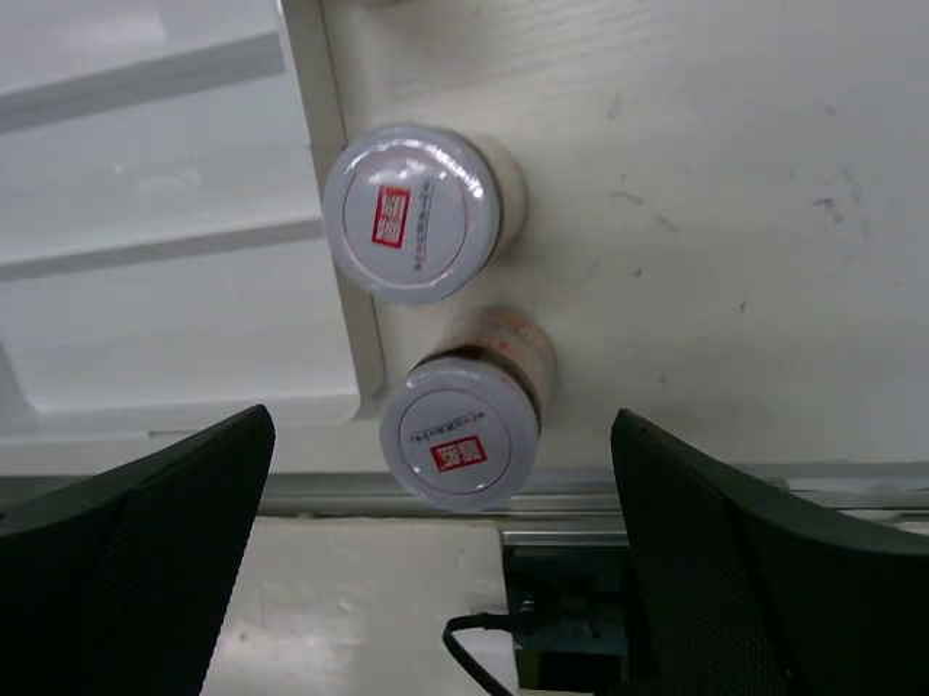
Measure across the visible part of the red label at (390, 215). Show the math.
Physical size: about 1.9 cm
Endpoints: (386, 245), (395, 187)
Size in pixels = sqrt((395 - 386)^2 + (245 - 187)^2) = 59 px
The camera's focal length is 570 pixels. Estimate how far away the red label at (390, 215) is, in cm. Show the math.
Distance = focal length * physical size / size in pixels = 570 * 1.9 / 59 = 18.4 cm
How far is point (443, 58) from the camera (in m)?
0.261
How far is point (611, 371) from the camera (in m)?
0.291
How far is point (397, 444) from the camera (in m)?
0.222
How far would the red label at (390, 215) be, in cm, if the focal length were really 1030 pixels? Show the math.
Distance = focal length * physical size / size in pixels = 1030 * 1.9 / 59 = 33.2 cm
